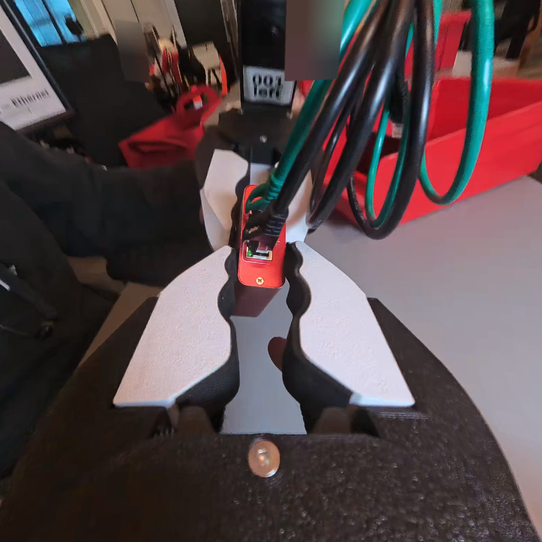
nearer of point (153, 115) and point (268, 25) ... Point (268, 25)
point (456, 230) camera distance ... 33.2 centimeters
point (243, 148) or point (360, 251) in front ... Point (243, 148)
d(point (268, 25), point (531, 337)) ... 29.8 centimeters
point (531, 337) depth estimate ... 22.4 centimeters
